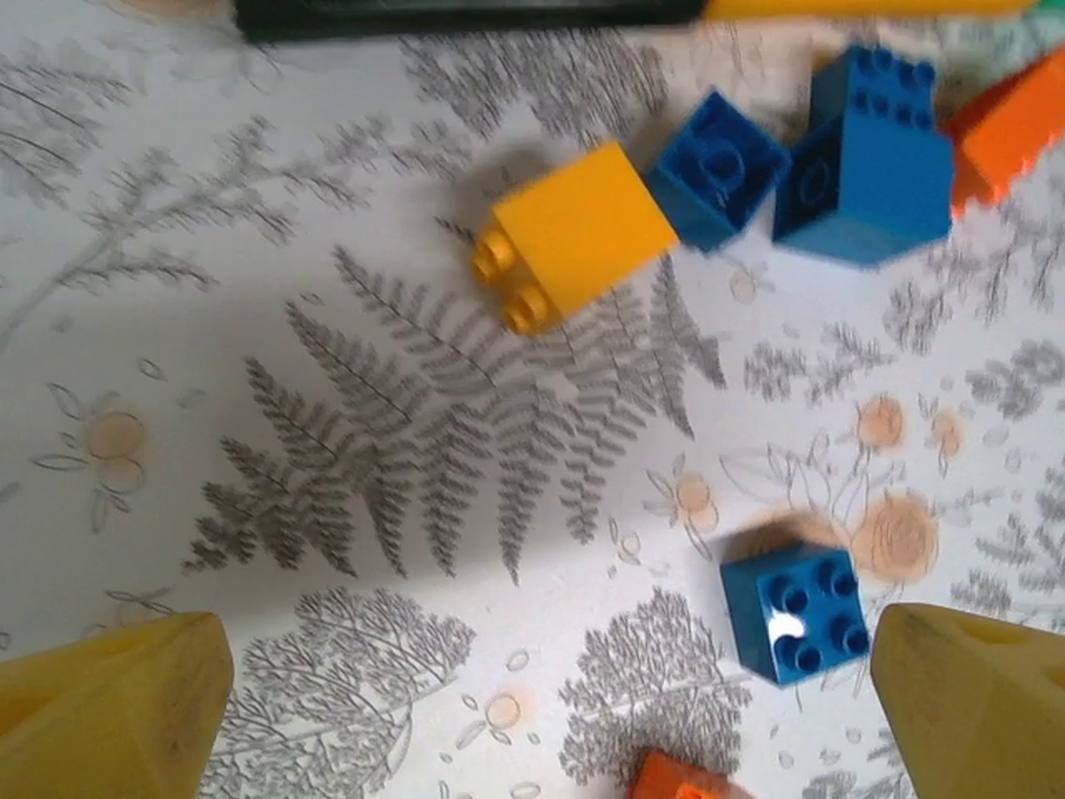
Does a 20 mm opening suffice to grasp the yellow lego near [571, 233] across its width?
No.
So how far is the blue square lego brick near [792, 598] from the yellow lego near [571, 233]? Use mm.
116
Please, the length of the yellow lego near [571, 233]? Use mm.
47
